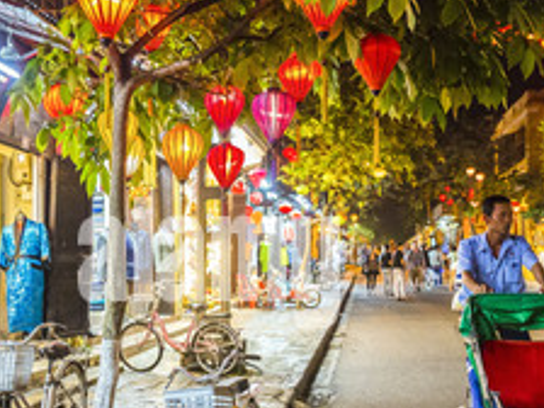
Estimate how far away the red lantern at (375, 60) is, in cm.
415.6
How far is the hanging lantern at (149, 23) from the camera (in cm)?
526.6
